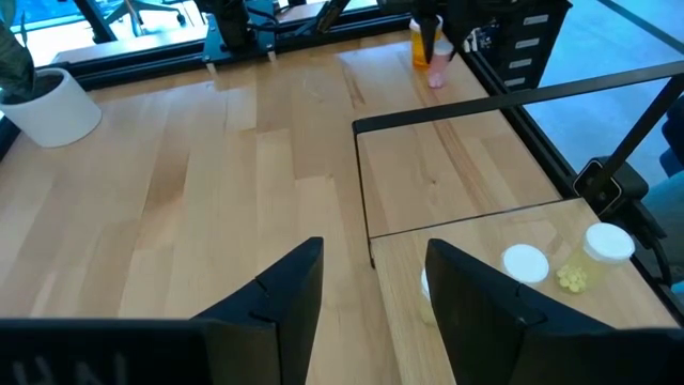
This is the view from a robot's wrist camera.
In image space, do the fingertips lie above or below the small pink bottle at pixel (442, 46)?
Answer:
below
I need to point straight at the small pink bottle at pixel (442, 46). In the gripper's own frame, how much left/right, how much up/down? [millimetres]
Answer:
118mm to the right, 86mm up
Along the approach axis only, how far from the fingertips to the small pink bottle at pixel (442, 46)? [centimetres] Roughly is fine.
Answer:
40cm
